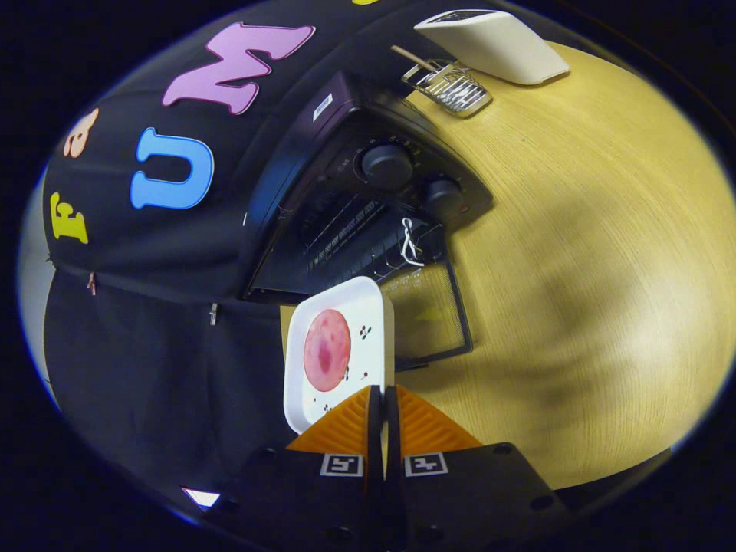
depth of the rack at pixel (383, 274)
I need it in mm.
335 millimetres
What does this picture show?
A gripper reaches towards a white tray with a round pink item on it, in front of an open black toaster oven on a wooden table.
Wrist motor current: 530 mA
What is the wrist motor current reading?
The wrist motor current is 530 mA.
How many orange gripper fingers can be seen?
Two
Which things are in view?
A black toaster oven, a white tray with a round pink item, a wire basket, a white container, colourful letters, black cloth and a wooden table.
